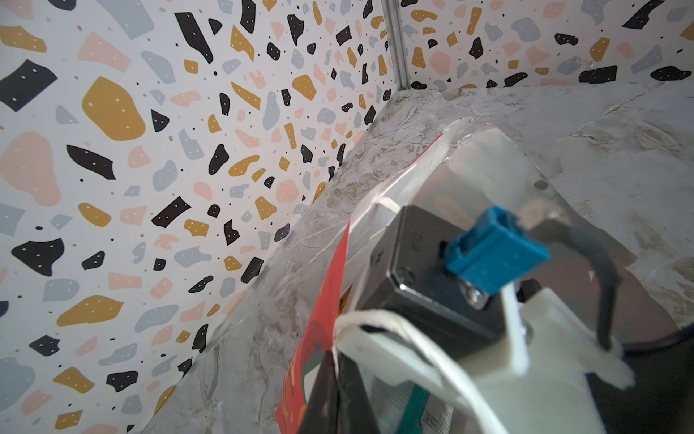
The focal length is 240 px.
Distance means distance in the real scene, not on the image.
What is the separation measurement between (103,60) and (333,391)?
41.5 centimetres

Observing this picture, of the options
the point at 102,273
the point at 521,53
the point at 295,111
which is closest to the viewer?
the point at 102,273

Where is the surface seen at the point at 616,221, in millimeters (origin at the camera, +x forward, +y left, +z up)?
(329, -372, 6)

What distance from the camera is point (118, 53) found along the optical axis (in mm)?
291

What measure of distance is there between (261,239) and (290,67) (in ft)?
1.07

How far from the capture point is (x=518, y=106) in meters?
0.51

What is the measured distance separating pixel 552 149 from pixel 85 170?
702mm

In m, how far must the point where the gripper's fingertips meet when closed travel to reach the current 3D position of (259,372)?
0.37

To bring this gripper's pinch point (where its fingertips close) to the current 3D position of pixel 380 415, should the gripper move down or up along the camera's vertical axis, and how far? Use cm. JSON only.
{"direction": "down", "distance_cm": 9.3}

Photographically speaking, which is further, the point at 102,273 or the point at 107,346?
the point at 107,346

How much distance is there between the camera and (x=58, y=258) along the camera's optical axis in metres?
0.30

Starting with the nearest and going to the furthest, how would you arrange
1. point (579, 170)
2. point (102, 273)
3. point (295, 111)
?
point (102, 273) < point (579, 170) < point (295, 111)

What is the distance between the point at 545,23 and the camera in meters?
0.48

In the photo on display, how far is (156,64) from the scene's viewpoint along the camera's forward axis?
1.048 feet

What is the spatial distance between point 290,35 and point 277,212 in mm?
316

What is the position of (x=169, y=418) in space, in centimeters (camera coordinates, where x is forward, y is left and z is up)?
(39.9, 28.6, -29.7)

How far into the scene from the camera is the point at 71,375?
33.6 centimetres

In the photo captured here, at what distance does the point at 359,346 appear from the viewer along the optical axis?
0.08 metres

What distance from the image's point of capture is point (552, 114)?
472mm

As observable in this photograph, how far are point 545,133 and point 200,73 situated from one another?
1.973ft

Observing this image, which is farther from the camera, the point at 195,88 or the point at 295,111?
the point at 295,111

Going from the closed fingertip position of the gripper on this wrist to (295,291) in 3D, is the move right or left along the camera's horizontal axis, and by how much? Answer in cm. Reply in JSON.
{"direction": "left", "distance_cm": 8.9}

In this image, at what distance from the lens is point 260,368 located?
393mm

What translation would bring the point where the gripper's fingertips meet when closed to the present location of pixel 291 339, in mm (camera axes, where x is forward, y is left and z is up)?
(308, 86, -125)

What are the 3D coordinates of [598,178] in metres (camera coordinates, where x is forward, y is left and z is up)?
(0.369, -0.390, 0.068)

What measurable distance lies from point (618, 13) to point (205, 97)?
0.71 metres

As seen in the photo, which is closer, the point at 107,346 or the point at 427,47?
the point at 107,346
